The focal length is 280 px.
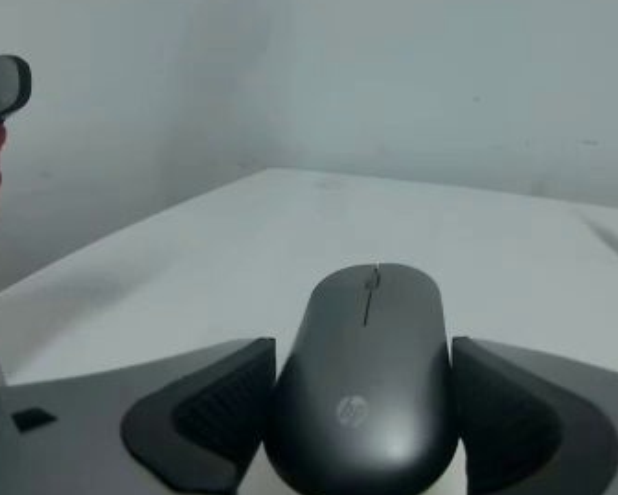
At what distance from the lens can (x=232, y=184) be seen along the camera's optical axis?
0.570 m

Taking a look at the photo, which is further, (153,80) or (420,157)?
(153,80)

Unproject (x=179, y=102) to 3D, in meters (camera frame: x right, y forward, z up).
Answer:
(-0.428, 0.793, 0.445)

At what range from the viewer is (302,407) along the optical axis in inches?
3.20

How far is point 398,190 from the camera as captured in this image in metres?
0.480

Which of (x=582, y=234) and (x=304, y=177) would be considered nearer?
(x=582, y=234)

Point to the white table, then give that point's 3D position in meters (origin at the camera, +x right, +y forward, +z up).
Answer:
(503, 236), at (0.248, 0.305, 0.008)

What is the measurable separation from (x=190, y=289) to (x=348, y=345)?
23.0cm

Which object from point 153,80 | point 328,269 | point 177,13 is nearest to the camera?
point 328,269

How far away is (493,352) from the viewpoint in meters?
0.069

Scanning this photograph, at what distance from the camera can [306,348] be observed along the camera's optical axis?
9.5cm

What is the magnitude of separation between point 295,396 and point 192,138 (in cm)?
92.0

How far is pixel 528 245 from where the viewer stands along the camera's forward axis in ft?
0.917

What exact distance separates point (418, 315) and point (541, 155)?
606 mm

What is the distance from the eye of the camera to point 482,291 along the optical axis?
230 millimetres

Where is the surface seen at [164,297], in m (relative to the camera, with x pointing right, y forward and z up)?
(-0.142, 0.268, -0.050)

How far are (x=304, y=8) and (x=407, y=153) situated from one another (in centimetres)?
42.8

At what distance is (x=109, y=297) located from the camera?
0.269 m
